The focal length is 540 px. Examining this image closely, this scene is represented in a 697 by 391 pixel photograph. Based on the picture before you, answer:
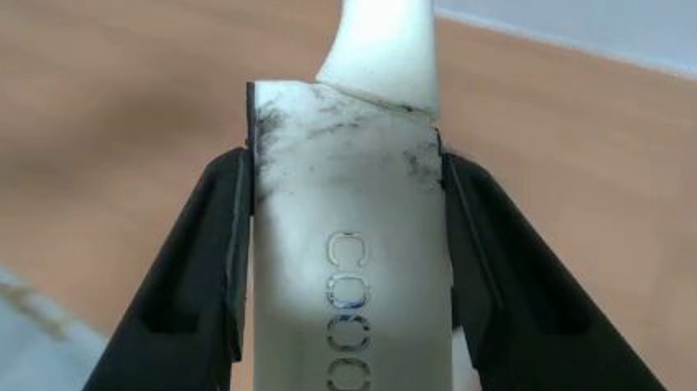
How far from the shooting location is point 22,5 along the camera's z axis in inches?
35.64

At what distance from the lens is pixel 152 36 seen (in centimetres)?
79.7

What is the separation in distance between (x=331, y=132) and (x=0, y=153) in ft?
2.22

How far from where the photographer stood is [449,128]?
612mm

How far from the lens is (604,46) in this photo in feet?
2.27

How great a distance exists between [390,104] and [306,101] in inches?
0.97

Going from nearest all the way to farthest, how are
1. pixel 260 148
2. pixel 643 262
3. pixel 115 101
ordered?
pixel 260 148 → pixel 643 262 → pixel 115 101

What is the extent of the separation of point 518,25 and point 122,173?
54.2cm

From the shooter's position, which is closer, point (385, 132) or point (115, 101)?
point (385, 132)

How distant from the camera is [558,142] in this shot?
591 mm

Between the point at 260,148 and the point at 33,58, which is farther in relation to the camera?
the point at 33,58

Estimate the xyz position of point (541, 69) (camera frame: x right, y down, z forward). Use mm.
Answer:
(234, -154, 671)

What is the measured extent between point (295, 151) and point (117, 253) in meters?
0.46

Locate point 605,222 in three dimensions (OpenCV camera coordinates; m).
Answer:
(0.240, 0.025, 0.523)

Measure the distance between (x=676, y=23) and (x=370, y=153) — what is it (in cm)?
64.3

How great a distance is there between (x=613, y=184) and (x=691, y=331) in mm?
155

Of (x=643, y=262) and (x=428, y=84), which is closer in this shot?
(x=428, y=84)

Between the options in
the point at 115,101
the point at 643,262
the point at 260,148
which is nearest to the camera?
the point at 260,148

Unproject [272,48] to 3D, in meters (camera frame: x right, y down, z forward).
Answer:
(-0.108, -0.208, 0.748)

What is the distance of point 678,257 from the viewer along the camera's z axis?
1.631 feet

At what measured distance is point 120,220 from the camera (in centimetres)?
56.6

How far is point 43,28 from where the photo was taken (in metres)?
0.85

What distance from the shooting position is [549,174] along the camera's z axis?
0.56 meters
